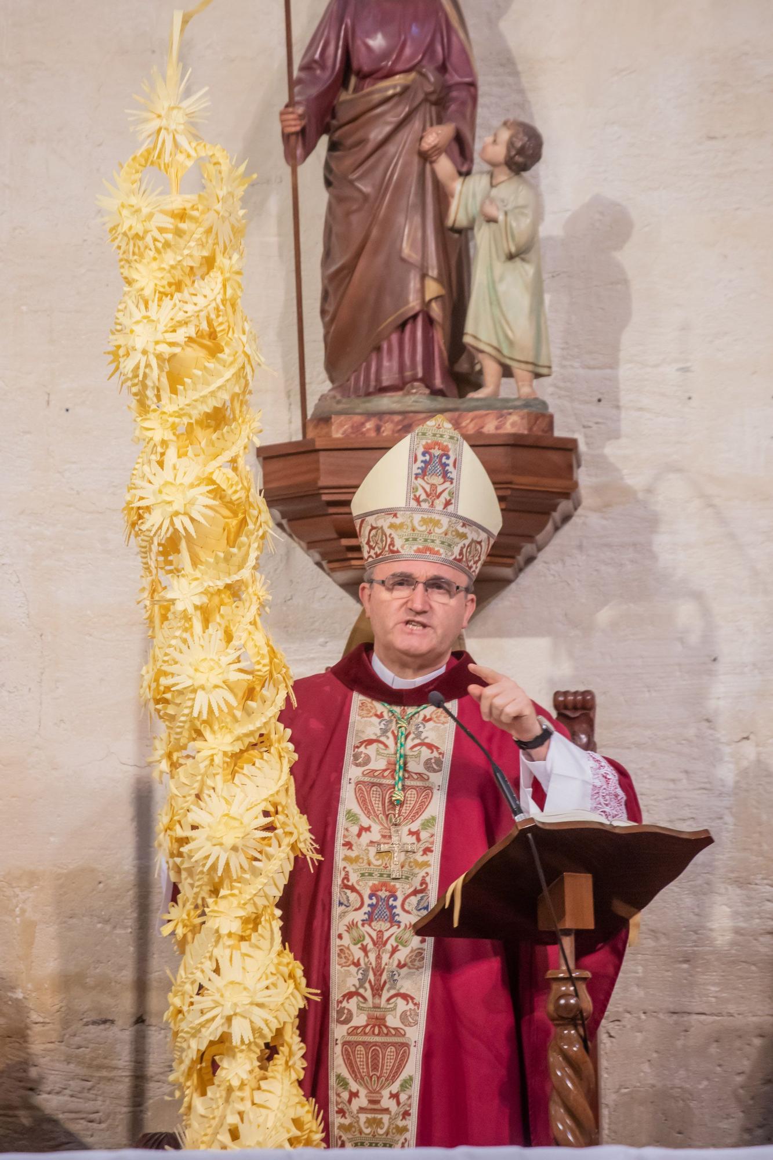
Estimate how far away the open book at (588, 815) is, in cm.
498.4
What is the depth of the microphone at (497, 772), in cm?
529.3
